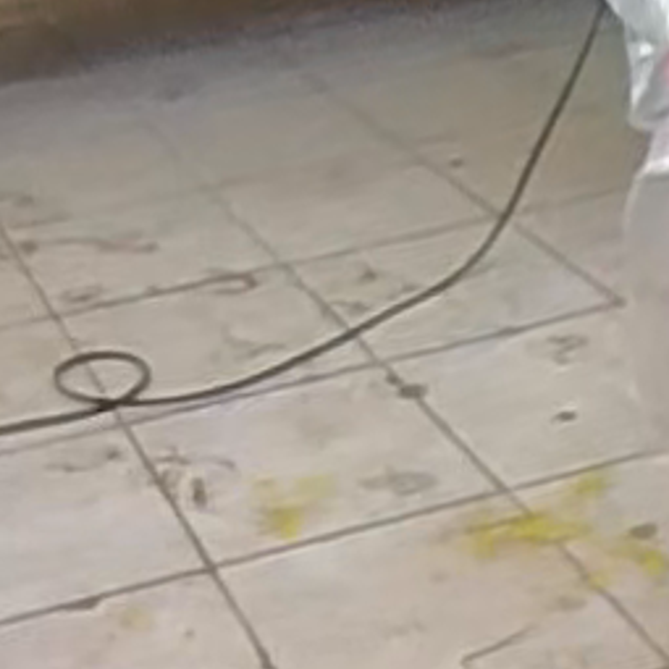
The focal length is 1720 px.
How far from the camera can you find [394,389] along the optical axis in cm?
200.1

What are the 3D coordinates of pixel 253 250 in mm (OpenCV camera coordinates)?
(-113, -116, 2394)

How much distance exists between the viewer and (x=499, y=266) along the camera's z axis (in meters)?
2.371

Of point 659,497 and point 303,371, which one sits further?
point 303,371

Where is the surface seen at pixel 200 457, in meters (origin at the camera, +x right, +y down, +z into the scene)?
(-0.145, 0.134, 1.872)

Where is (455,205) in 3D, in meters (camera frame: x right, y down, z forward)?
(0.172, -0.184, 2.523)

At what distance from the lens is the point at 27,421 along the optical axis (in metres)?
1.974

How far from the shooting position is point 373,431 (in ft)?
6.290

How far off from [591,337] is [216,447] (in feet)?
1.643

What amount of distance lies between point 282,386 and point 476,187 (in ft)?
2.734

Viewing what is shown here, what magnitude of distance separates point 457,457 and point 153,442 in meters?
0.335

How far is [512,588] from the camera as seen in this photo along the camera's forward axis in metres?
1.641

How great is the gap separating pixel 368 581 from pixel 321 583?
0.152 ft

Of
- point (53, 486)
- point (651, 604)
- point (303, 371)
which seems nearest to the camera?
point (651, 604)

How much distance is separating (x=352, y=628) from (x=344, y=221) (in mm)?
990

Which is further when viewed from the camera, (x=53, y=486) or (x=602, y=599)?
(x=53, y=486)

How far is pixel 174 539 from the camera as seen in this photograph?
171.8 centimetres

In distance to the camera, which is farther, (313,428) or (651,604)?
(313,428)

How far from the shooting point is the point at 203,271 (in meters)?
2.387

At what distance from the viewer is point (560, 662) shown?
1.515m

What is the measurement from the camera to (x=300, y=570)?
5.555ft

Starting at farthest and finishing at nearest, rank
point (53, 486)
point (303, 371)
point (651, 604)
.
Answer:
point (303, 371), point (53, 486), point (651, 604)

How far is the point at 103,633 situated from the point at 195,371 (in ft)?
1.870
